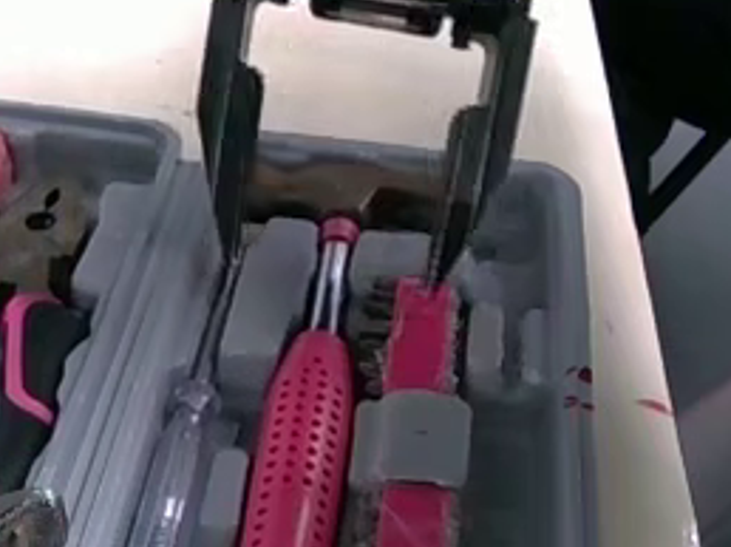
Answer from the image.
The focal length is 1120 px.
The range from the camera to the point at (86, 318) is 29 centimeters.
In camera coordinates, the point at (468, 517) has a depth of 25 centimeters.
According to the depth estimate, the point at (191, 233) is 31 centimeters from the camera.
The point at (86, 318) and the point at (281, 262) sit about 5 centimeters from each other.
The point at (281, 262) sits 31 centimeters from the camera.
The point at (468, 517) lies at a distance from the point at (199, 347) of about 8 centimeters.
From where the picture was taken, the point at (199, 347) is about 28 centimeters away.
